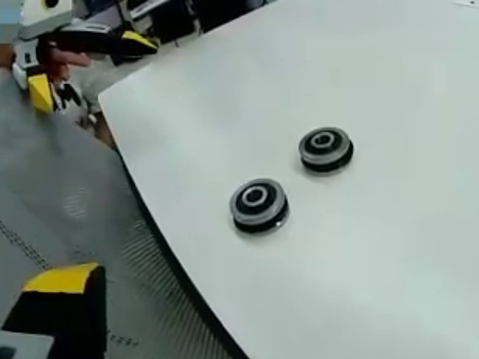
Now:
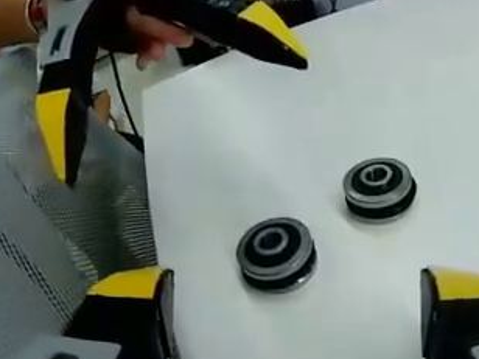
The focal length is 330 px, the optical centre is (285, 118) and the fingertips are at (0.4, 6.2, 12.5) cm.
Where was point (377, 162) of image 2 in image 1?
[322, 130]
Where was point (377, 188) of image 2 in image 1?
[324, 149]
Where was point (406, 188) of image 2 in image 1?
[345, 148]
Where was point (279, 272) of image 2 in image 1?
[262, 217]
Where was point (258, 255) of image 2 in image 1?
[246, 207]
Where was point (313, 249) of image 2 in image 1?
[285, 199]
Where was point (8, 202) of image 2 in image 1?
[15, 206]
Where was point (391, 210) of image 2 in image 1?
[335, 164]
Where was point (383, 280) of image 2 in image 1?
[339, 214]
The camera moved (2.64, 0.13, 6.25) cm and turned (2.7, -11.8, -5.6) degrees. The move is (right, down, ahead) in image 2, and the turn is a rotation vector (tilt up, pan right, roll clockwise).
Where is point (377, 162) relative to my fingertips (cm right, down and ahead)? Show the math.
Match in image 1: (322, 130)
Lens distortion: too large to triangulate
Depth by eye: about 20.2 cm
Right of the camera: about 5.8 cm
Down from the camera: about 2.8 cm
Offset = (right, down, depth) - fingertips = (5.8, 2.8, 20.2) - (0.4, 6.2, 12.5) = (5.4, -3.4, 7.7) cm
Would closing now pinch that exact spot? no
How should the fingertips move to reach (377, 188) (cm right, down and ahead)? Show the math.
Match in image 1: (324, 149)
Lens distortion: too large to triangulate
Depth by eye: about 18.2 cm
Right of the camera: about 5.3 cm
Down from the camera: about 4.1 cm
Offset = (right, down, depth) - fingertips = (5.3, 4.1, 18.2) - (0.4, 6.2, 12.5) = (4.9, -2.1, 5.7) cm
Would closing now pinch that exact spot? no
